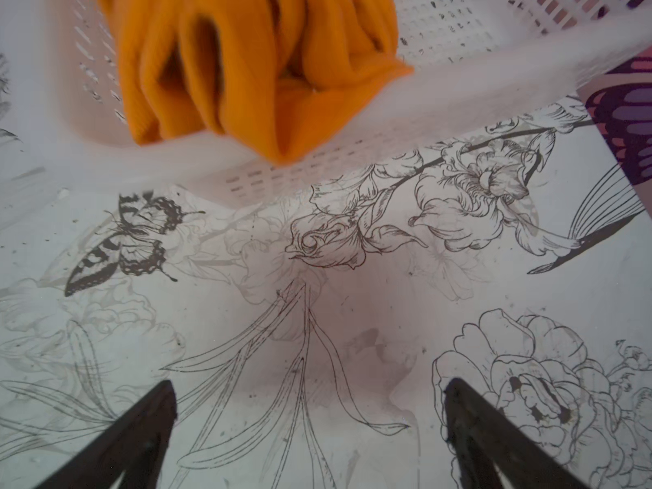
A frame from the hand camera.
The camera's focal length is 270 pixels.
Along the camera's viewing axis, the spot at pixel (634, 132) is 245 mm out.
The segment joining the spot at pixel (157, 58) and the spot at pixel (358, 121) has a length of 57 mm.
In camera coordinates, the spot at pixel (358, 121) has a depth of 89 mm.
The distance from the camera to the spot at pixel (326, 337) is 164 mm.
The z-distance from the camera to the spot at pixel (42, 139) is 76 mm.
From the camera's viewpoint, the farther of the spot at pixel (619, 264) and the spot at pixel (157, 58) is the spot at pixel (619, 264).
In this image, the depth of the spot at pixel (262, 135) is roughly 66 mm.
